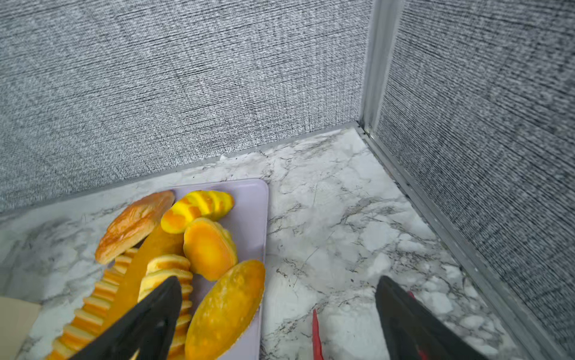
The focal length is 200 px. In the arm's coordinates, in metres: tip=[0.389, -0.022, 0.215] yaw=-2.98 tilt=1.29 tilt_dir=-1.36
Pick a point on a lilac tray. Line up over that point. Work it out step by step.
Lilac tray: pixel (244, 220)
Going straight down, the gripper lands at: (307, 358)
Gap right in the picture ≈ -0.097 m
Gap up in the picture ≈ 0.177 m
Picture right, in the arm's axes = (cos(yaw), sin(yaw)) = (cos(-2.98), sin(-2.98)) = (-0.987, -0.161)
Picture up, in the arm's axes = (-sin(yaw), cos(yaw)) = (0.161, -0.987)
Move = gap right * picture right + gap up * picture up = -0.097 * (-0.987, -0.161) + 0.177 * (0.161, -0.987) = (0.124, -0.159) m
New position = tip + move = (0.389, -0.022) + (0.124, -0.159) = (0.513, -0.181) m
Length of the move = sqrt(0.124^2 + (-0.159)^2) = 0.202 m
Already lined up (within 0.02 m)? 0.202 >= 0.02, so no
